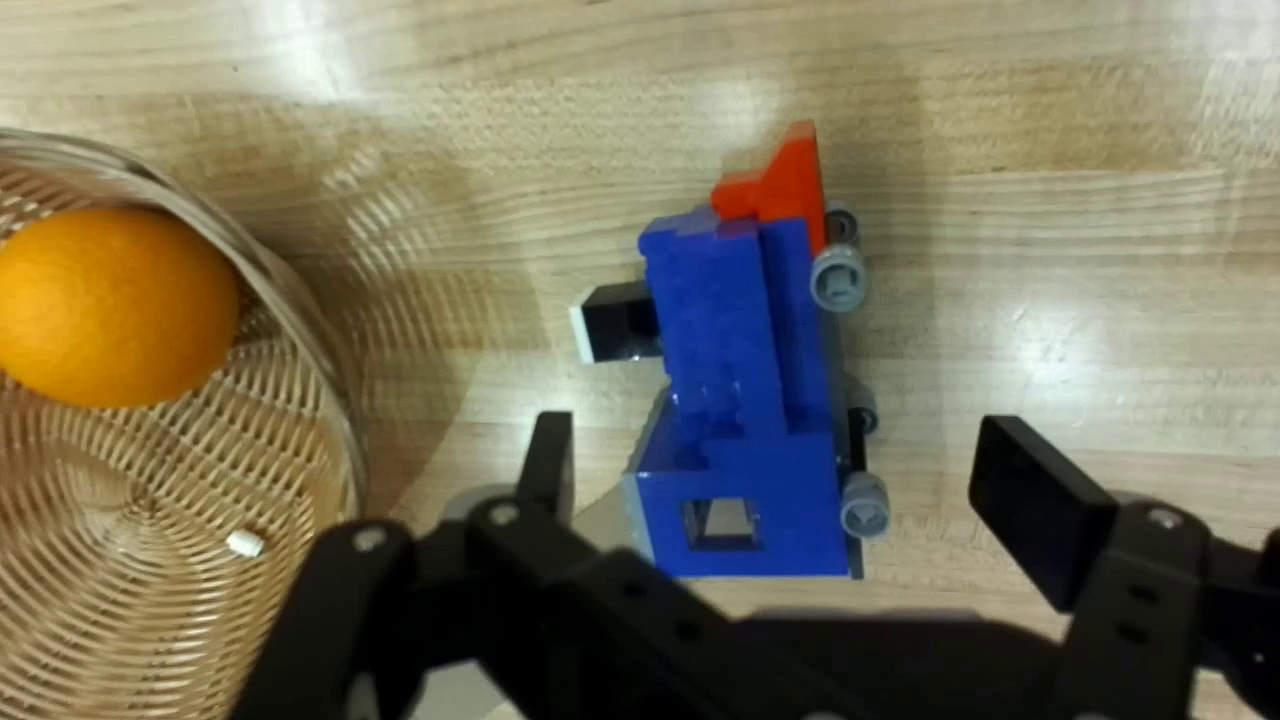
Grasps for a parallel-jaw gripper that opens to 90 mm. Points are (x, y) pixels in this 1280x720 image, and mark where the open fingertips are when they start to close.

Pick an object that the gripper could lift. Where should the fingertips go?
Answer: [[559, 384], [882, 343]]

